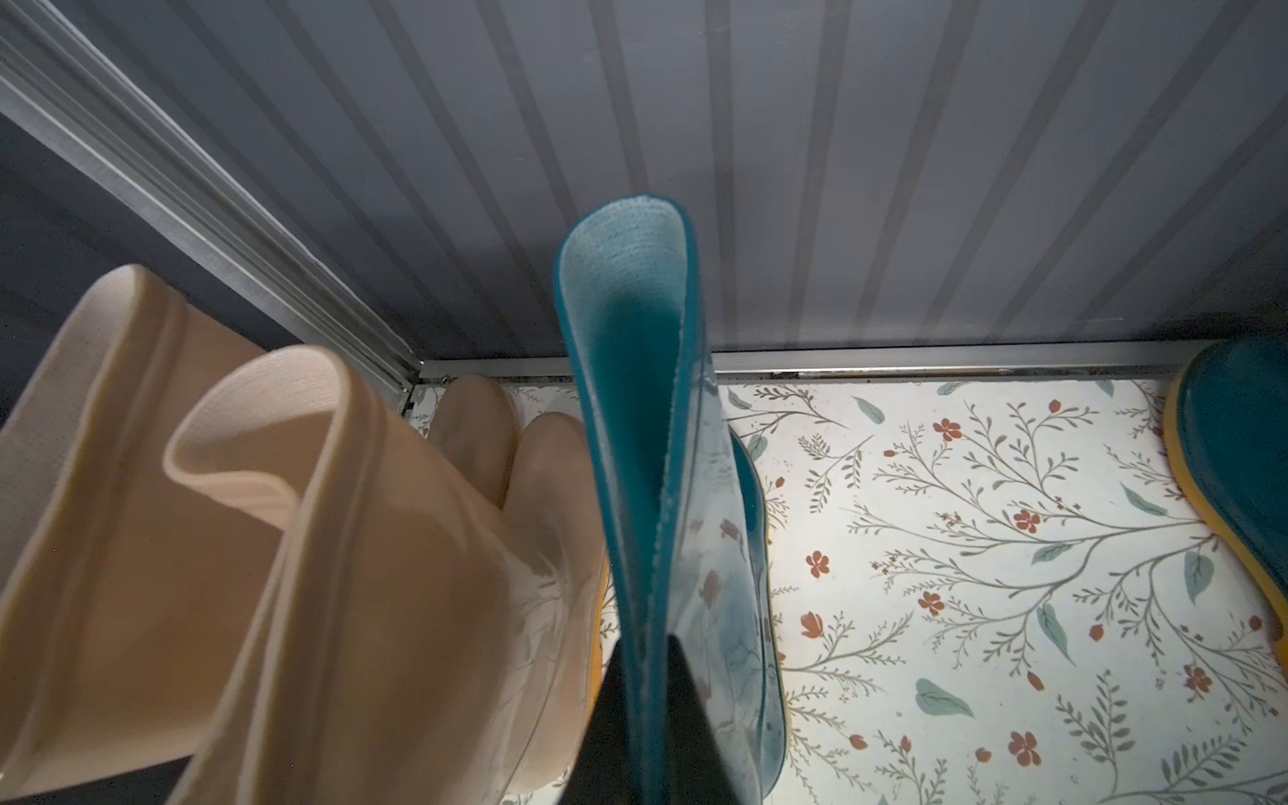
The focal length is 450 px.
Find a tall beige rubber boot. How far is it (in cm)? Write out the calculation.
Position in the image: (131, 565)
Edge pixels: (138, 266), (138, 767)
Span in pixels = 767 − 266 = 501 px
Physical span ≈ 16.7 cm
Distance from the camera = focal length × physical span / span in pixels = 450 × 16.7 / 501 = 15.0 cm
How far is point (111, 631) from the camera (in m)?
0.136
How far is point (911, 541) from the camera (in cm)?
32.3
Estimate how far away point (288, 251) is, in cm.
38.2
